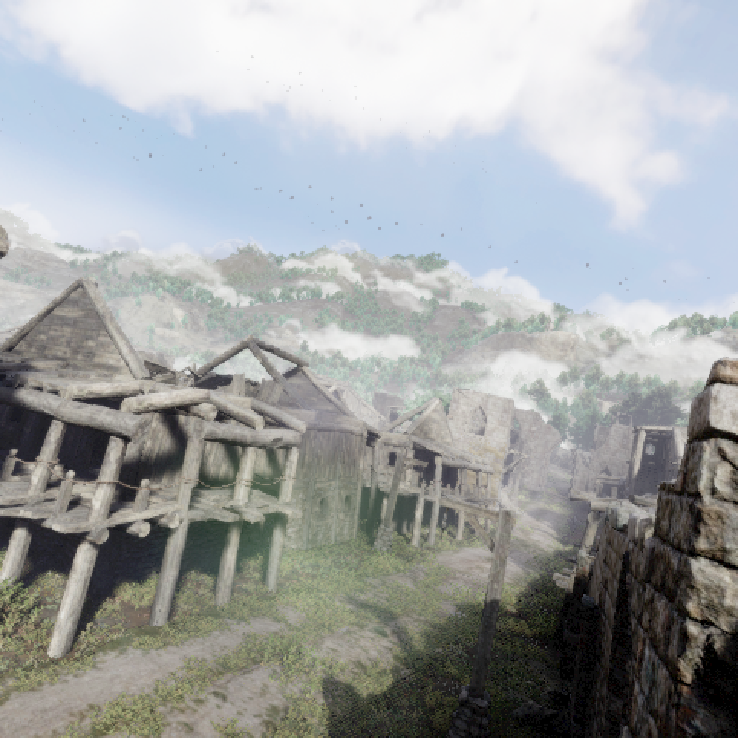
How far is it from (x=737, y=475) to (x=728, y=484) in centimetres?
8

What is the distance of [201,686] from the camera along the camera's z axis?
9.88m

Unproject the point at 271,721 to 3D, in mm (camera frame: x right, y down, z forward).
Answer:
(-1877, 6507, 9526)

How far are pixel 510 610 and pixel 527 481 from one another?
5309 cm

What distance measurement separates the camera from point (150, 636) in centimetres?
1129

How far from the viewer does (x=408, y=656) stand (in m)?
13.5

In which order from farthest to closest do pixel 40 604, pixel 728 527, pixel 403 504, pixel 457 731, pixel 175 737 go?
pixel 403 504 > pixel 40 604 > pixel 457 731 > pixel 175 737 > pixel 728 527

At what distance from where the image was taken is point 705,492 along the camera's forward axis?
3.28 metres

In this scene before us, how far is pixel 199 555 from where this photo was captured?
16.0 metres

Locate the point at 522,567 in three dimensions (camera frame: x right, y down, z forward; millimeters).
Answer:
(8538, 11190, 29957)

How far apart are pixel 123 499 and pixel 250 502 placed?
3708mm

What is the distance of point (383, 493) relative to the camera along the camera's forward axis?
30.2 m

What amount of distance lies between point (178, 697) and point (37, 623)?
4088 mm

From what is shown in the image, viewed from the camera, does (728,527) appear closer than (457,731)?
Yes

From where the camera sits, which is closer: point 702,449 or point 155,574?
point 702,449

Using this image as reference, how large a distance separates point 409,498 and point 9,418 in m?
22.7

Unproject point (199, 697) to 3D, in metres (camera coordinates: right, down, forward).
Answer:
(-3.29, 6.23, 9.62)

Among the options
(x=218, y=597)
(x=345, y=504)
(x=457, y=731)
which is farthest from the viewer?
(x=345, y=504)

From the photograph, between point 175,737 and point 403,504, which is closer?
point 175,737

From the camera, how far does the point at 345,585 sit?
1794cm

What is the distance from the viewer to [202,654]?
11.0 meters

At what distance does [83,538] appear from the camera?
1018 centimetres

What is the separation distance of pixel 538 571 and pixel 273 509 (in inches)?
823
